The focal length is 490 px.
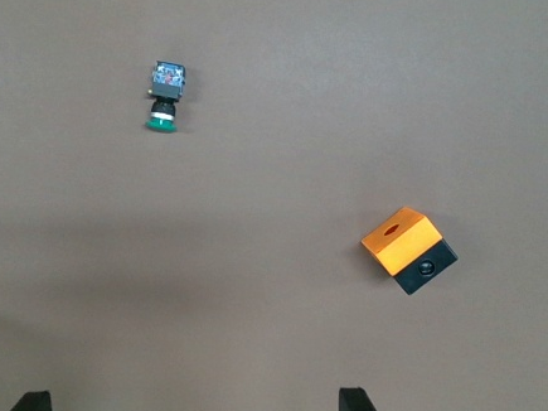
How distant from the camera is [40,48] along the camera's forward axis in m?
0.582

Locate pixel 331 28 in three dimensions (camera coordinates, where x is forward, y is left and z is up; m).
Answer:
(0.602, -0.069, 0.213)

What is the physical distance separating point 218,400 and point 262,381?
6.8 centimetres

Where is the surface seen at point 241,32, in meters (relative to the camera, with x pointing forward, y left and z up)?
(0.596, 0.041, 0.210)

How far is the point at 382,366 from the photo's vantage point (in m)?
0.675

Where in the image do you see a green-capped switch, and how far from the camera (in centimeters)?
[165,95], 57.5 centimeters

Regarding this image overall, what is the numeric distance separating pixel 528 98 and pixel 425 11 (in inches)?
6.60

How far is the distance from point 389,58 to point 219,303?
1.236 feet

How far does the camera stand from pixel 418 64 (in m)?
0.616

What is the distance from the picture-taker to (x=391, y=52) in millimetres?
611

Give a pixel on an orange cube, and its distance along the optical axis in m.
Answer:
[408, 246], 0.573 m

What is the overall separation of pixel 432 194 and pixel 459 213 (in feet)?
0.142

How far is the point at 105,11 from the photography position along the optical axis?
581mm

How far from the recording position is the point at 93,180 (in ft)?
2.004

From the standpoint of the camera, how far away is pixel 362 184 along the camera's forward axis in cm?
63.4

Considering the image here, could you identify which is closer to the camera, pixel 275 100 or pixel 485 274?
pixel 275 100

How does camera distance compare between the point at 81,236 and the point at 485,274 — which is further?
the point at 485,274

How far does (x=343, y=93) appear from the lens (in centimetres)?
61.5
